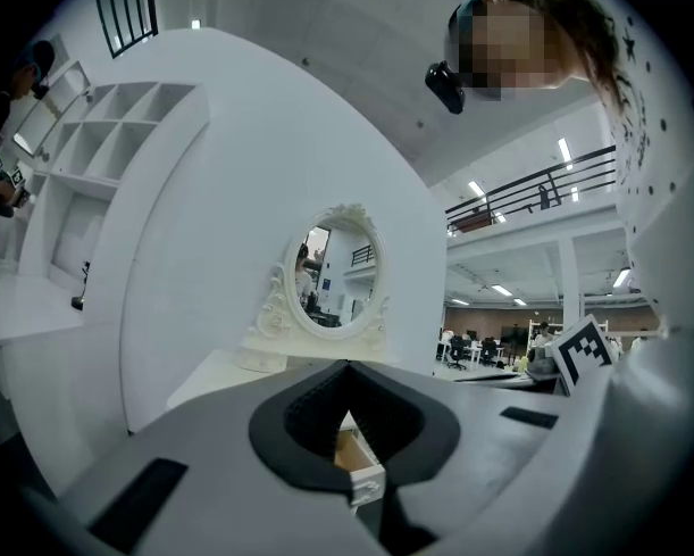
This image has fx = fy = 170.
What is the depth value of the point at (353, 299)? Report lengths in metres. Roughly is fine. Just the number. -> 0.91
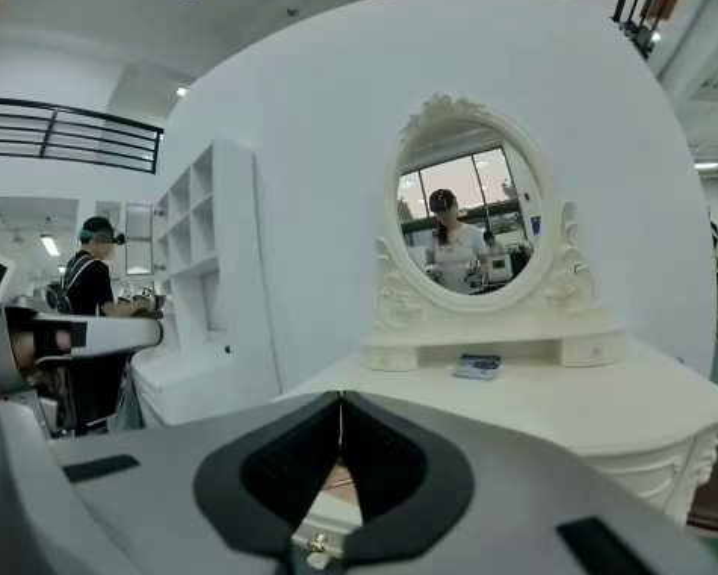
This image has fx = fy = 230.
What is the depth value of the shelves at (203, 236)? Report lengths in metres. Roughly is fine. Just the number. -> 1.10
